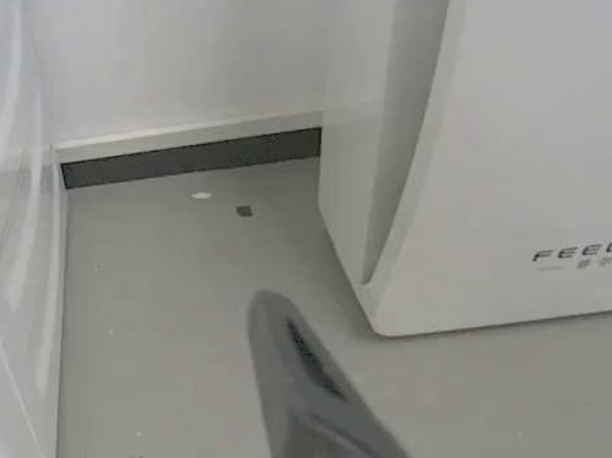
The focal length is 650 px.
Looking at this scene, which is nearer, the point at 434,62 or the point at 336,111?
the point at 434,62

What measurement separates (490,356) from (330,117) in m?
0.269

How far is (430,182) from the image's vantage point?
1.719ft

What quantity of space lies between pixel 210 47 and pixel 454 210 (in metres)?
0.387

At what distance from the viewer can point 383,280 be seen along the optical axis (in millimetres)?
603

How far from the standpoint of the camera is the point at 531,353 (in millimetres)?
661

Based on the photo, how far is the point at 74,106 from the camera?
0.790m

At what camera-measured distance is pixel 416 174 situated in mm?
529

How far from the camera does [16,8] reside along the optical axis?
0.619m

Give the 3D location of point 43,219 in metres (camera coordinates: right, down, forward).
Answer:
(-0.257, -0.012, 0.610)

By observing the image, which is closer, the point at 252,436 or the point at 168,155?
the point at 252,436

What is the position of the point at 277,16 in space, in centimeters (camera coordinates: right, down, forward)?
(-3.6, -24.6, 78.7)

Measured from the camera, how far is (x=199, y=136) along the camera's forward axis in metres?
0.860

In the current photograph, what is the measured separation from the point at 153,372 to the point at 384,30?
360 mm

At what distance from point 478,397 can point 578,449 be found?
0.266 ft

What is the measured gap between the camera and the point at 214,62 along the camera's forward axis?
0.803 m

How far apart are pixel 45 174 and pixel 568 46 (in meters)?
0.483

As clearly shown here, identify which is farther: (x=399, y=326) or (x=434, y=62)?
(x=399, y=326)

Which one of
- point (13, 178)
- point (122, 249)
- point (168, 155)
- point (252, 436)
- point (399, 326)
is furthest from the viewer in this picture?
point (168, 155)

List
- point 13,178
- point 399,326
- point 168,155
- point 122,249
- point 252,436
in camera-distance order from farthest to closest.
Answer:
1. point 168,155
2. point 122,249
3. point 399,326
4. point 252,436
5. point 13,178

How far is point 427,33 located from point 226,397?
343 millimetres

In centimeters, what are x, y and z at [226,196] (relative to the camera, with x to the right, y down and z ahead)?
(-10.3, -4.2, 85.9)

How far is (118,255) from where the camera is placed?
756 mm
